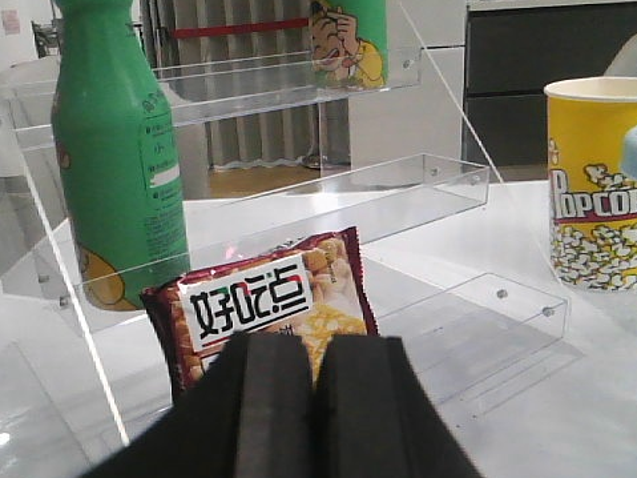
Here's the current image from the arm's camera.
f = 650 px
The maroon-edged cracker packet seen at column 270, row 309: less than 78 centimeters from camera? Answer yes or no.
Yes.
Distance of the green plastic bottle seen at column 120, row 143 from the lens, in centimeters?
Roughly 35.0 centimeters.
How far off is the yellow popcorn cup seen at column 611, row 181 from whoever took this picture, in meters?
Roughly 0.547 meters.
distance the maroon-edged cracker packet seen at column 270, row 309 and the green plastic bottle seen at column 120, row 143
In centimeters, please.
Roughly 12.3 centimeters.
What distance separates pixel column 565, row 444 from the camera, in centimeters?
Roughly 40.4 centimeters.
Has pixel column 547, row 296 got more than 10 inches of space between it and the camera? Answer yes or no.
Yes.
